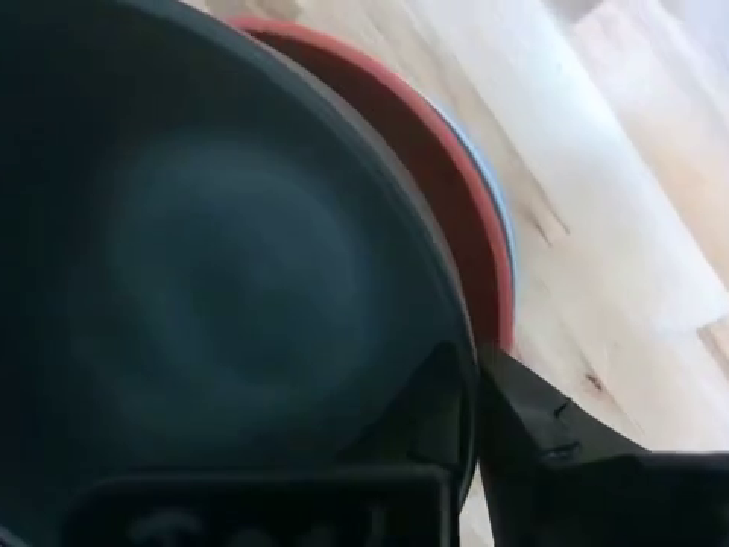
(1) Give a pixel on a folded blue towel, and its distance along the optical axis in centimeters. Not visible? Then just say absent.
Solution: absent
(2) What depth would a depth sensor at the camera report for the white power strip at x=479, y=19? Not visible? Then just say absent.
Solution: absent
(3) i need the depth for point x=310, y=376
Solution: 14.1 cm
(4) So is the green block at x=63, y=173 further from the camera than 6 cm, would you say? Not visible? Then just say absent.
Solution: absent
